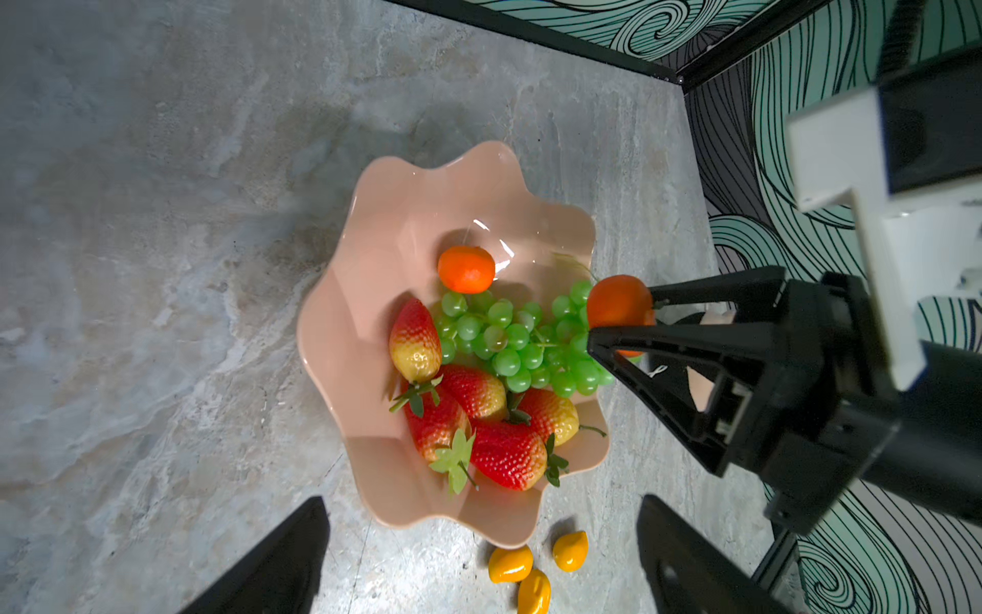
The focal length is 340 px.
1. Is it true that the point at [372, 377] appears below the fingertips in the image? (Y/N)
N.
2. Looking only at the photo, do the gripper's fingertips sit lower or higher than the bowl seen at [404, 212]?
Lower.
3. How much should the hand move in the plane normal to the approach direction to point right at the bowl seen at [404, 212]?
Left 5.4 centimetres, then up 4.0 centimetres.
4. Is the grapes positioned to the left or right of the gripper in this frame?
Right.
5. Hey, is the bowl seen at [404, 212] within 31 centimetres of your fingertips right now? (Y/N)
Y.
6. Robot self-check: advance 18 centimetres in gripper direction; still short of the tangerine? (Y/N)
N.
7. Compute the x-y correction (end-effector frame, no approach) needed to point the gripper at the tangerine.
Right 7.1 centimetres, then up 1.2 centimetres.
